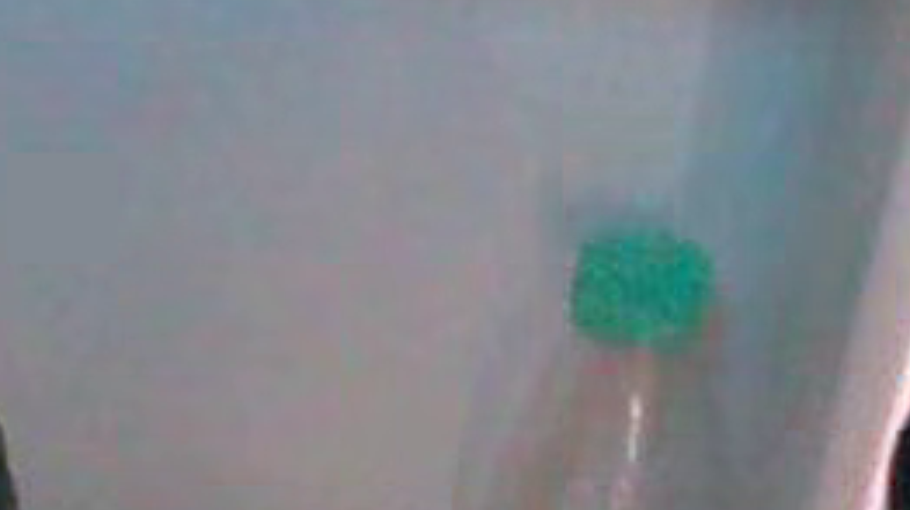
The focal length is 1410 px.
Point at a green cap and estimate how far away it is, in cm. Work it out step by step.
Position in the image: (637, 275)
Opposite edges: (574, 287), (710, 287)
Size in pixels = 710 - 574 = 136 px
True size: about 2.9 cm
Distance from the camera = focal length * true size / size in pixels = 1410 * 2.9 / 136 = 30.1 cm
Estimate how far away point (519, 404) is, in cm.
33.0
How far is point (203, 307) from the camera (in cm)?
34.7
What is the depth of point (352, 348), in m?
0.339
